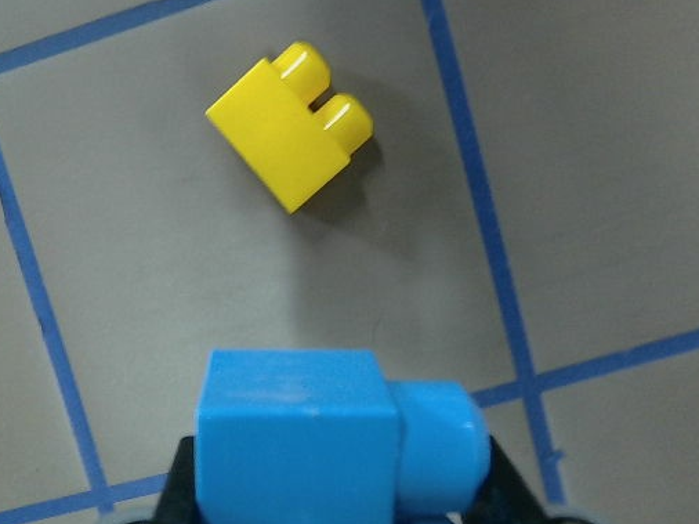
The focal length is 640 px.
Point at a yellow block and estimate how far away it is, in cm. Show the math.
Position in the image: (294, 147)
Endpoints: (250, 70), (336, 173)
Size in the image = √((336 − 250)² + (173 − 70)²) = 134 px
Real size ≈ 6.2 cm
Depth = focal length × real size ÷ size in the image = 640 × 6.2 ÷ 134 = 29.6 cm
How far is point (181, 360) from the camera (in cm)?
34.8
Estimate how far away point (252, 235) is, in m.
0.34
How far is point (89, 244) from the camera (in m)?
0.34
